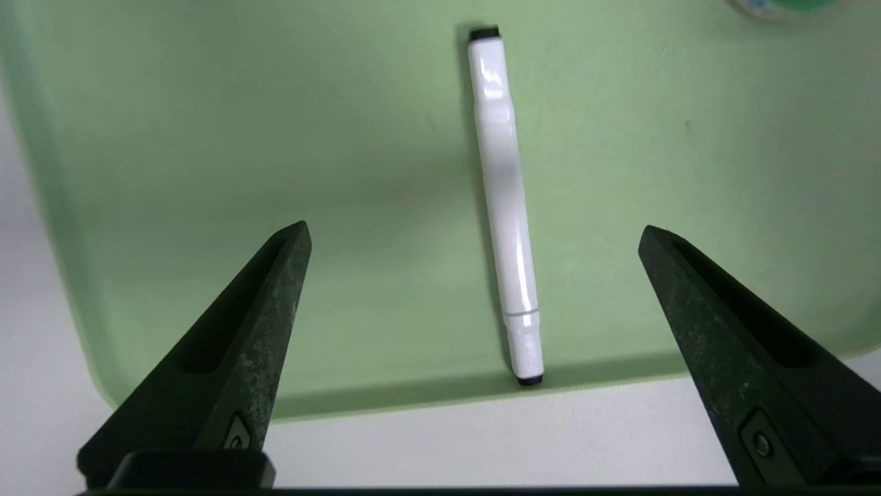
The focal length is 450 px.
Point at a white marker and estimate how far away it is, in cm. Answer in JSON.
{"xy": [506, 207], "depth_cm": 18.2}
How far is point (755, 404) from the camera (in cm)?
7.7
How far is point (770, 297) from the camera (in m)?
0.215
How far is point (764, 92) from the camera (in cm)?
19.3
